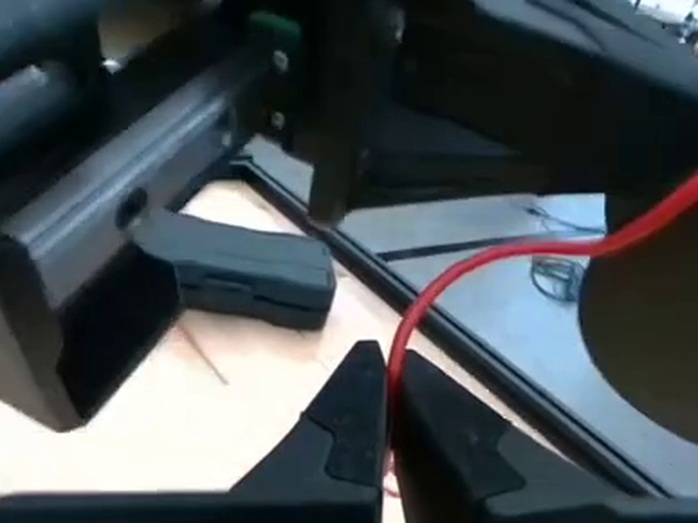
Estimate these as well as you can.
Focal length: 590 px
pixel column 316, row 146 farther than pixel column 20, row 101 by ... 3.7 cm
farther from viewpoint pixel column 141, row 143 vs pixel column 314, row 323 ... pixel column 314, row 323
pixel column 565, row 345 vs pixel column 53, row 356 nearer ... pixel column 53, row 356
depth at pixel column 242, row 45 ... 9.3 cm
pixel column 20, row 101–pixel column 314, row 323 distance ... 38.2 cm
